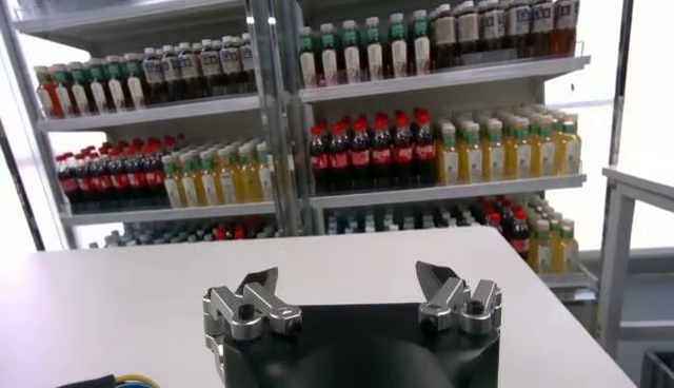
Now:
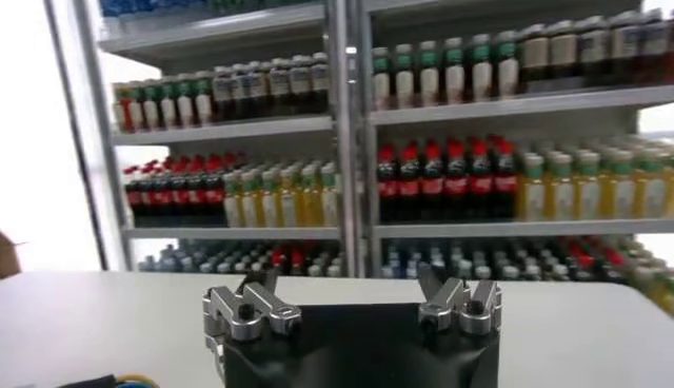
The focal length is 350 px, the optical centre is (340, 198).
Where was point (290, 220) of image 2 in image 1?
[230, 198]
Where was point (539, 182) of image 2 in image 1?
[453, 150]
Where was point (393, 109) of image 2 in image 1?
[320, 86]
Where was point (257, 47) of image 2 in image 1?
[188, 28]
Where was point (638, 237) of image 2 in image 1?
[546, 194]
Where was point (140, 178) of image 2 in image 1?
[75, 164]
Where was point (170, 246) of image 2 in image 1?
[115, 232]
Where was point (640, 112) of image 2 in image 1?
[544, 83]
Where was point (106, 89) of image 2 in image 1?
[31, 73]
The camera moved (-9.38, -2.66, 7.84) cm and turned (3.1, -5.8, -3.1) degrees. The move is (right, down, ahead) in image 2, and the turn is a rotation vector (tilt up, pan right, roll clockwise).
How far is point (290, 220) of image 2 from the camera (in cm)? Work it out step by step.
Match in image 1: (230, 198)
Lens distortion: small
Corrected for the turn = (230, 198) rotated by (-3.1, 5.8, 3.1) degrees = (267, 212)
Disparity in x = 267 − 290 = -23 px
Pixels from centre = 267 − 340 = -73 px
Depth = (focal length × move right − pixels from centre × move ahead) ÷ disparity = (350 × (-9.38) − (-73) × 7.84) ÷ (-23) = (-3283 − (-572.32)) ÷ (-23) = -2710.68 ÷ (-23) = 117.9 cm
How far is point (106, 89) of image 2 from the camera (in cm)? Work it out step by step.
Match in image 1: (31, 73)
Lens distortion: small
Corrected for the turn = (31, 73) rotated by (-3.1, 5.8, 3.1) degrees = (100, 89)
Disparity in x = 100 − 106 = -6 px, too small to triangulate
Depth by eye ≈ 199.8 cm
